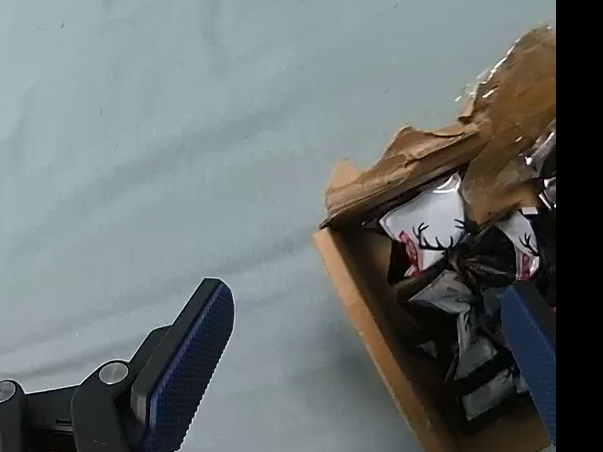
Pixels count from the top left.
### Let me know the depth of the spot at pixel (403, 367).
Depth: 16.8cm.

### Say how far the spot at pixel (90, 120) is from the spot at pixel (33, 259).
Somewhere around 11.3cm.

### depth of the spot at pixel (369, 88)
The camera is 23.0cm from the spot at pixel (369, 88).

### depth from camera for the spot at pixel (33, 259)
Close to 28.8cm.

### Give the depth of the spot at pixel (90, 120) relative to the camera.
Maybe 27.4cm.

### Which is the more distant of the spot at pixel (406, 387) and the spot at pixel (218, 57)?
I think the spot at pixel (218, 57).

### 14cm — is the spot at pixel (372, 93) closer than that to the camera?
no

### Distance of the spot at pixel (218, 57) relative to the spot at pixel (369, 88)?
They're about 9.7cm apart.

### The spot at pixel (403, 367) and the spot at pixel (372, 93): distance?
Around 14.9cm, point to point.

